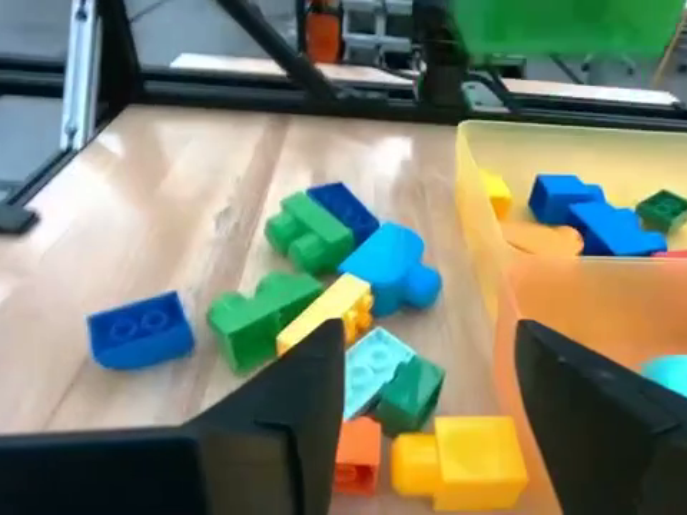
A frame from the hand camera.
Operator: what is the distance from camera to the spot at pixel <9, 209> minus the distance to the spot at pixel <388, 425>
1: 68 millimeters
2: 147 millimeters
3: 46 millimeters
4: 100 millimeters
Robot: 2
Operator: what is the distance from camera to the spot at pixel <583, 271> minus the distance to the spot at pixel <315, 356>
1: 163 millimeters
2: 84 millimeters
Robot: 1
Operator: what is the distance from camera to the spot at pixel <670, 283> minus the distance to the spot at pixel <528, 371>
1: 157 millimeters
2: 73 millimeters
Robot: 1
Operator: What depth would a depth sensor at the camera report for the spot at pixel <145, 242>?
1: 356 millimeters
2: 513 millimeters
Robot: 1
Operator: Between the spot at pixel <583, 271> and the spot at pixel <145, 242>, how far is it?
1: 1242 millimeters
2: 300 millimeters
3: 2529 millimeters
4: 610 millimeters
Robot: 2
